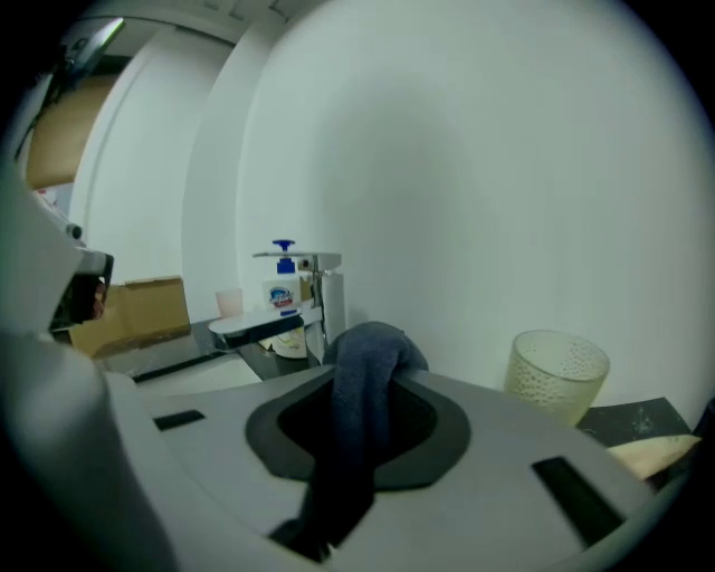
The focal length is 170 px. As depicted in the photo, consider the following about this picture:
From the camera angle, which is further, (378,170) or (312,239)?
(312,239)

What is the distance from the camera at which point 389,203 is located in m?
0.218

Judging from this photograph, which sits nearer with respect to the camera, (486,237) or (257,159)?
(486,237)

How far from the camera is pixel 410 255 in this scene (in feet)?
0.695

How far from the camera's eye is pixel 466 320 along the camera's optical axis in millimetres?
181

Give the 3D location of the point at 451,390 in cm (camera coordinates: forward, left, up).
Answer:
(6.2, -4.2, -4.8)

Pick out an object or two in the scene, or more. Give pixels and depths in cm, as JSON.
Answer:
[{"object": "dark blue cloth", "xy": [364, 391], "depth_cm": 7.7}, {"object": "faucet", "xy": [321, 294], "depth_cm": 18.8}]

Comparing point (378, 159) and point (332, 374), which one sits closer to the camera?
point (332, 374)

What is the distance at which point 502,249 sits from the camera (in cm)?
15.0

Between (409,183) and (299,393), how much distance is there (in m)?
0.241

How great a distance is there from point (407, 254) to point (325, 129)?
300 mm

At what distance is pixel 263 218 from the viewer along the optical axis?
41.7 centimetres

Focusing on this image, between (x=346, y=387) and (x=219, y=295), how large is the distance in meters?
0.494

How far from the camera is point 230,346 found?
0.116m

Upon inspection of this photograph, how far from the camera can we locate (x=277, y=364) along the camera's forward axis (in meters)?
0.255

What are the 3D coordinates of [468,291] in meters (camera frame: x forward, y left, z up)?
(0.176, -0.128, -0.010)

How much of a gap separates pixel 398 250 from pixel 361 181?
4.87 inches

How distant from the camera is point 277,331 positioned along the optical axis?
0.498 feet
